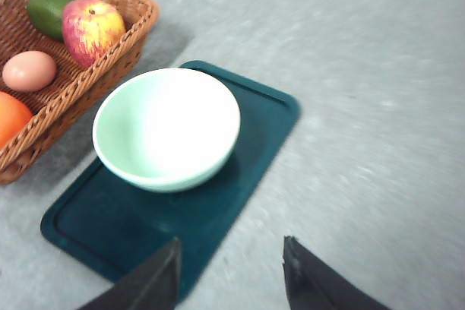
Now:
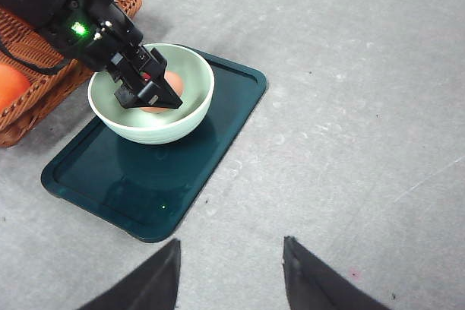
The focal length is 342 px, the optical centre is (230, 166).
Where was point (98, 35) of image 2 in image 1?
moved
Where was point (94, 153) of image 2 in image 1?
[100, 195]
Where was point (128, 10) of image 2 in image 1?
[142, 24]
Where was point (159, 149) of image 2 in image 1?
[172, 195]
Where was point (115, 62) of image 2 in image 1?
moved
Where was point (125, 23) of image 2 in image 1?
moved
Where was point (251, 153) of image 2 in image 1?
[279, 199]
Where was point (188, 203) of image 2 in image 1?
[204, 261]
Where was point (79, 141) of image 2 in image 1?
[84, 180]
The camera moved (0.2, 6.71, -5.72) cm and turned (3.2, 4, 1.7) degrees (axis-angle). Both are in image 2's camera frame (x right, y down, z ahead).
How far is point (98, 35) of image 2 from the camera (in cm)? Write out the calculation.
Match in image 1: it moved, so can't triangulate
Depth by eye ≈ 28.5 cm
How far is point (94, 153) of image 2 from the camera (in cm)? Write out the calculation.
Match in image 1: (100, 195)
Lens distortion: small
Without the rotation = (100, 195) rotated by (-3.2, -4, -1.7) degrees = (72, 220)
Parallax in y = 220 − 153 = 67 px
Pixels from centre = 220 − 166 = 54 px
Depth = (focal length × move down − pixels from centre × move ahead) / parallax = (342 × 6.71 − 54 × (-5.72)) / 67 = (2294.82 − (-308.88)) / 67 = 2603.7 / 67 = 38.9 cm
